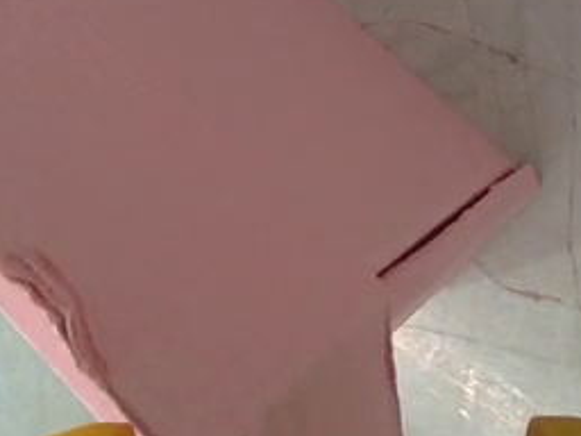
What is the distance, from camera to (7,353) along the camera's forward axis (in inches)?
11.24

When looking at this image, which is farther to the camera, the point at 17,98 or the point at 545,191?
the point at 545,191

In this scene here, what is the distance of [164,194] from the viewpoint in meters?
0.107

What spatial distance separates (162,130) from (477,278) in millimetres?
115

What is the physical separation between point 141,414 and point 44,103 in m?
0.042

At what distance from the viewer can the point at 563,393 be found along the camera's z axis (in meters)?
0.207

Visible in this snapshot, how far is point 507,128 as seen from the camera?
0.647 ft

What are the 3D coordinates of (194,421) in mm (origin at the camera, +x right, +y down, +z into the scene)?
(-9, 19, 88)

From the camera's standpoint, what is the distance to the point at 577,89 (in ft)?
0.618

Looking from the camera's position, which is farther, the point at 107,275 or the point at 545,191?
the point at 545,191

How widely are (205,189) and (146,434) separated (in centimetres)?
3.5

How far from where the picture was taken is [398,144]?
16.1 cm

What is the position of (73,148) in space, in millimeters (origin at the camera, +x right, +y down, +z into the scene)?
(-25, -8, 105)

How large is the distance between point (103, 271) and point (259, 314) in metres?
0.018

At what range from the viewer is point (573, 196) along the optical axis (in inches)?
7.66

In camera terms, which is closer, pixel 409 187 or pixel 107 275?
pixel 107 275

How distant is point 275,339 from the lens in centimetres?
10.0

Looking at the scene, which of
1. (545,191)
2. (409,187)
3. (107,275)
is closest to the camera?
(107,275)

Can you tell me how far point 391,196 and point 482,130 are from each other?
6.6 cm

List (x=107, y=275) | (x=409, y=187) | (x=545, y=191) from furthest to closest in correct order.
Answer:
(x=545, y=191) → (x=409, y=187) → (x=107, y=275)

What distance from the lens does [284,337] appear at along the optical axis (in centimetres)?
10.1

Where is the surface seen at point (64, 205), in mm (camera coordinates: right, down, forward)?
(-25, -2, 99)
